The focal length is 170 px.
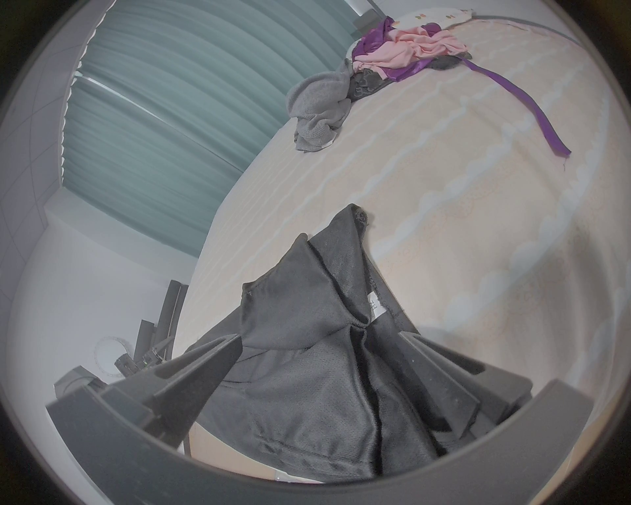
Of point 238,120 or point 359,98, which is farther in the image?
point 238,120

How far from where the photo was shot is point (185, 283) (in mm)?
1992

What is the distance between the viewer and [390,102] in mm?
227

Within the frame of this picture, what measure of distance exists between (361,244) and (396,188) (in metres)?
0.07

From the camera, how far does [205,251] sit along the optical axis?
0.84 metres

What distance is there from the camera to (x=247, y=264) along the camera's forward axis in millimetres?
325

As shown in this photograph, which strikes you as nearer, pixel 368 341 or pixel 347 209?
pixel 368 341

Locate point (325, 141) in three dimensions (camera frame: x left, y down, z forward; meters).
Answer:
(-0.021, -0.218, 0.300)

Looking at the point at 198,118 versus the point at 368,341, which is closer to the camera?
the point at 368,341

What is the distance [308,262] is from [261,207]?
0.982 feet

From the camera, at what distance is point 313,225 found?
22.6 cm

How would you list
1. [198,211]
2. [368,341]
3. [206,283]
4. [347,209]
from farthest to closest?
[198,211]
[206,283]
[347,209]
[368,341]

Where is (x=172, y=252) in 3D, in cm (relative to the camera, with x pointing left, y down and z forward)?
(205.8, 0.6, 200.8)

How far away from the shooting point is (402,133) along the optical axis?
0.578 feet

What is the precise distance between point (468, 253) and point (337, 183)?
0.605 ft

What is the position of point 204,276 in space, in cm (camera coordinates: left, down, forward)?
(45.5, 9.7, 61.9)

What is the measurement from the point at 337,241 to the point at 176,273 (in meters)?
2.66

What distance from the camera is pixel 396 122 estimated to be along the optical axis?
193 millimetres

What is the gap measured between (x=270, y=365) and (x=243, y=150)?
1.63 meters

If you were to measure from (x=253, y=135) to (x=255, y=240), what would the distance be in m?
1.36

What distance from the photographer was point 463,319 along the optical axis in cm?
7.7

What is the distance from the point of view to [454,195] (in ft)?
0.35

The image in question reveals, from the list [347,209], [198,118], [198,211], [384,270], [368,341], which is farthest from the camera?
[198,211]
